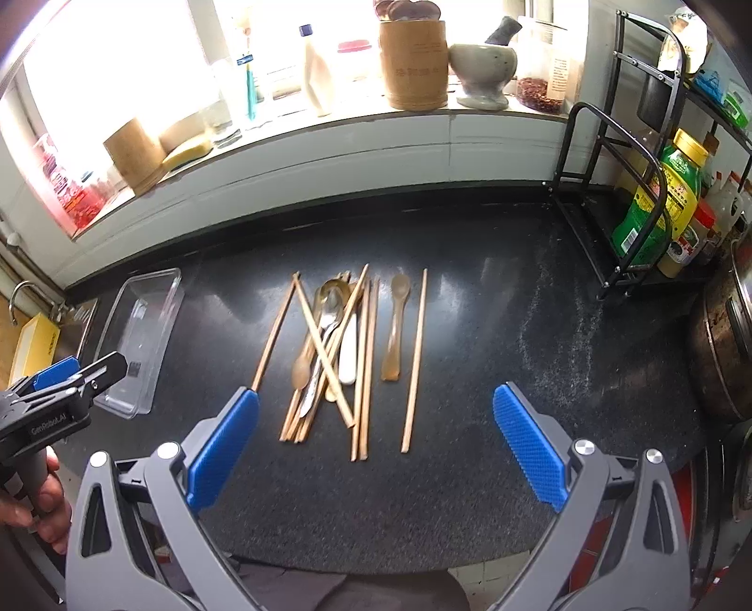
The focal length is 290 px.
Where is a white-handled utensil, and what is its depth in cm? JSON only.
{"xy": [349, 353], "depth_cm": 33.4}
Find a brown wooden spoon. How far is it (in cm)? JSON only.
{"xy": [397, 325], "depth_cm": 35.3}
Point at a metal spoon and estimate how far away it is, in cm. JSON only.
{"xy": [329, 306], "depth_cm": 35.6}
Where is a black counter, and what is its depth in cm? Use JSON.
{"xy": [470, 292], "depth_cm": 37.0}
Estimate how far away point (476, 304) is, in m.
0.359
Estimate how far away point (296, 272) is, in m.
0.422
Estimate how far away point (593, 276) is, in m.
0.356
